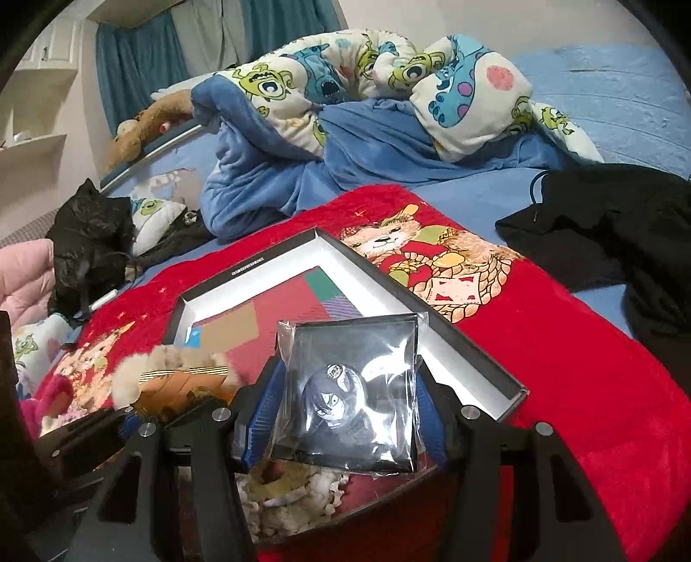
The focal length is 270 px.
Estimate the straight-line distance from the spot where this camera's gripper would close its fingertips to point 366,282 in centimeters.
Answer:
11.3

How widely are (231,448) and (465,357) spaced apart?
11.4 cm

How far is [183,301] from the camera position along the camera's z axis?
0.987 feet

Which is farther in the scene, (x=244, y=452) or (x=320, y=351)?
(x=320, y=351)

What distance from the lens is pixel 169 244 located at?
0.806 meters

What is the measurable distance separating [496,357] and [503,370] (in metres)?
0.049

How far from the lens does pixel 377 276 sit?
8.26 inches

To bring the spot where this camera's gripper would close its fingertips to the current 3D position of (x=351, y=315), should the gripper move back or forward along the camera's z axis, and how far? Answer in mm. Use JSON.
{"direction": "forward", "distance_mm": 89}

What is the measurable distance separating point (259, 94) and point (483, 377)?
73.5 centimetres

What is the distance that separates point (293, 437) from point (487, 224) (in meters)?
0.344

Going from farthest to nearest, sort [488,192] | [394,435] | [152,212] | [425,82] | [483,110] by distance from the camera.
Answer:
1. [152,212]
2. [425,82]
3. [483,110]
4. [488,192]
5. [394,435]

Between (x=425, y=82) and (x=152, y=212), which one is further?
(x=152, y=212)

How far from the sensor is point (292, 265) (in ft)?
1.073

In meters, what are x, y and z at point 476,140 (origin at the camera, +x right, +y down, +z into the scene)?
(0.330, -0.380, 0.523)

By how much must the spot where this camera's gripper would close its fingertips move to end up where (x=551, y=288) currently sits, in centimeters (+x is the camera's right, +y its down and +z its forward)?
(15.8, -4.0, 3.0)

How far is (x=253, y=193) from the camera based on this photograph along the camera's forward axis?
0.646m

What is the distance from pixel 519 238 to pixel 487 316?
0.152 meters

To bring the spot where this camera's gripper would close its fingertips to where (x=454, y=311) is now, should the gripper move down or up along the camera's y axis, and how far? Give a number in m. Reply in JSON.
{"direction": "up", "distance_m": 0.023}

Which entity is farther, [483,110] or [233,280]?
[483,110]

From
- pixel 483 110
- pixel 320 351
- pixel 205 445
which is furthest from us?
pixel 483 110

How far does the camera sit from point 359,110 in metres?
0.622

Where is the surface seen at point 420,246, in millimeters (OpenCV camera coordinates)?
(88, -54, 292)

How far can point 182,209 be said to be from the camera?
3.355ft

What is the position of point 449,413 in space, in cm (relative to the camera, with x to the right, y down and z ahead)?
(3.4, 3.9, 7.6)

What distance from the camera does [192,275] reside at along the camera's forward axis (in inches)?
18.90

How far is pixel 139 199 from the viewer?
97.4cm

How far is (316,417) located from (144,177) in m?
1.421
